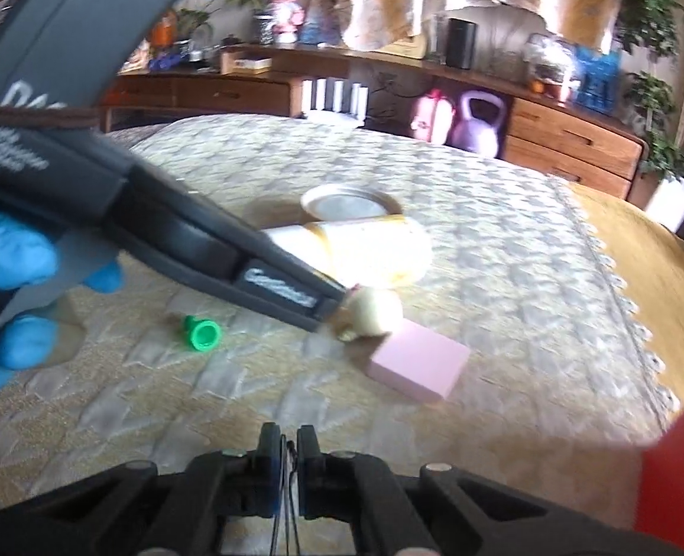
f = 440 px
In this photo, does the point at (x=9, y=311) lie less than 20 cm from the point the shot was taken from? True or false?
True
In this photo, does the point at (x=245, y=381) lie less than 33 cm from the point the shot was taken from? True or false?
True
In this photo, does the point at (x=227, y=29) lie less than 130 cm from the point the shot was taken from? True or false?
False
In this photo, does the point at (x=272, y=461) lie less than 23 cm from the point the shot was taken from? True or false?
True
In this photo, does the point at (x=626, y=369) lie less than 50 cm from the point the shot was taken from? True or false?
True
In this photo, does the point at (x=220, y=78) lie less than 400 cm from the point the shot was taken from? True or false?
True
